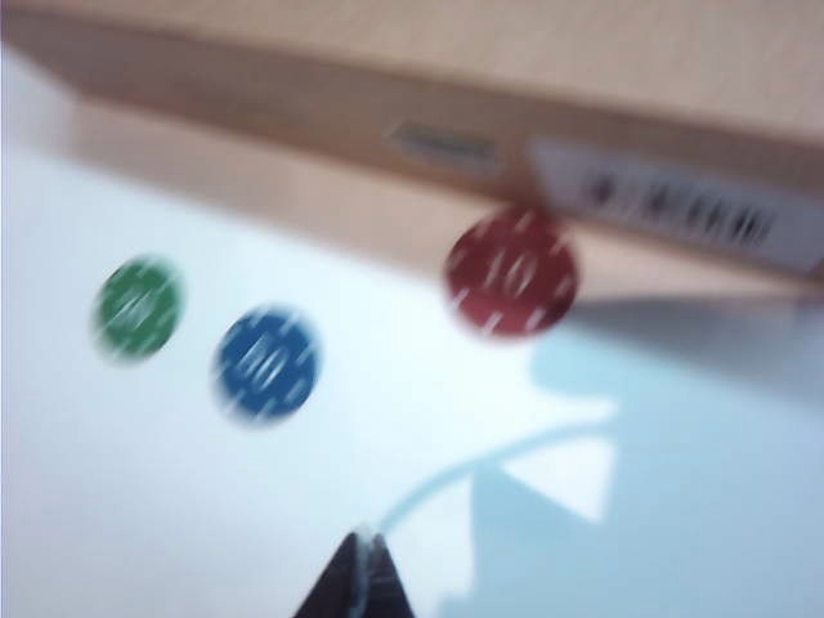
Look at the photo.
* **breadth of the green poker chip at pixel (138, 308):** 1.5 inches
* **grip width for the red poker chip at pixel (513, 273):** 1.4 inches
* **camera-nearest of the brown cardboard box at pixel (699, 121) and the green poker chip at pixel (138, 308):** the brown cardboard box
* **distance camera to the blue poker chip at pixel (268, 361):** 7.5 inches
